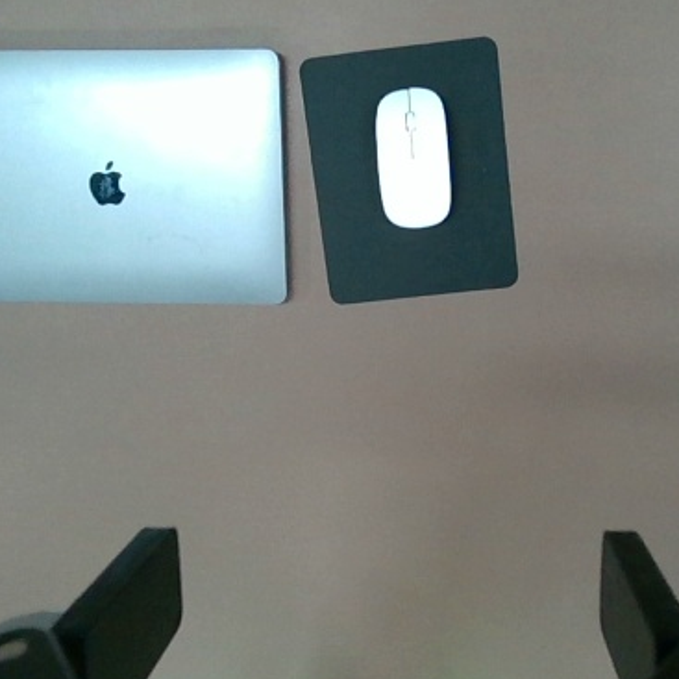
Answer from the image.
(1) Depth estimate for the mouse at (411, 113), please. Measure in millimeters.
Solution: 585 mm
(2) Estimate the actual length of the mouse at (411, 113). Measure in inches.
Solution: 4.5 in
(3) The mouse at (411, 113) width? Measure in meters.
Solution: 0.058 m
